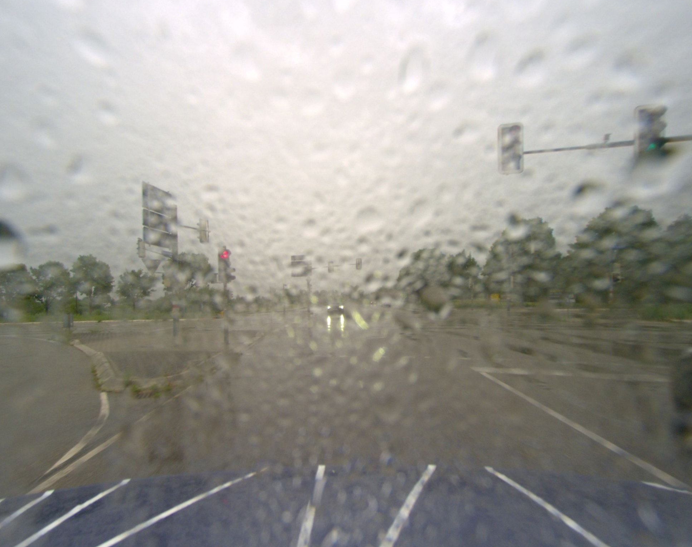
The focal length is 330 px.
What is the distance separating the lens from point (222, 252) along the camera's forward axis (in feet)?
36.1

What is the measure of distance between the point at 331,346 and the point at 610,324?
16958mm

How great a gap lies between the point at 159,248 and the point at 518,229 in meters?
46.3

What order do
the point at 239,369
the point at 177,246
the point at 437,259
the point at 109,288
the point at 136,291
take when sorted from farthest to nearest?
the point at 437,259 > the point at 109,288 > the point at 136,291 > the point at 177,246 > the point at 239,369

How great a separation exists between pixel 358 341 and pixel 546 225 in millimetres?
42714

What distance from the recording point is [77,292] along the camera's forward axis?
52842mm

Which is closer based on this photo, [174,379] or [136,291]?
[174,379]

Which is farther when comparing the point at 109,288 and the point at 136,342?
the point at 109,288

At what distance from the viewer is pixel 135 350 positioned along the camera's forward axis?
10.9 meters

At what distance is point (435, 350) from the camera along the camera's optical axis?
10.1 m

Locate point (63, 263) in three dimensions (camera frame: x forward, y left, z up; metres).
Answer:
(52.75, 48.64, 1.75)

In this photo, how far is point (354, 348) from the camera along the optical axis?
10813mm

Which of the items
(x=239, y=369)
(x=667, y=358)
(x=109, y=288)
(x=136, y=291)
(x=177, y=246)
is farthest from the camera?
(x=109, y=288)

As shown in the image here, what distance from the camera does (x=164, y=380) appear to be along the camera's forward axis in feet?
19.0

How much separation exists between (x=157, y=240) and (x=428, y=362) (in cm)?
1258

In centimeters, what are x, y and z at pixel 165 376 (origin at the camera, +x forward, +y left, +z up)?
(608, 362, -205)

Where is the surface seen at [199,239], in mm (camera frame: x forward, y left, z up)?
(17664, 8156, 1832)

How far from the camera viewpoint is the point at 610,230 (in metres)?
39.2

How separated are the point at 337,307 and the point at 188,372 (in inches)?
1184

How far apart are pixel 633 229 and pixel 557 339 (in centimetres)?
3436

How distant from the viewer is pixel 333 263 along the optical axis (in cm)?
3923

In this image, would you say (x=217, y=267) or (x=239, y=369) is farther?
(x=217, y=267)

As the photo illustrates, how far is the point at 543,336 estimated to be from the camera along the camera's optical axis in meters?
13.4
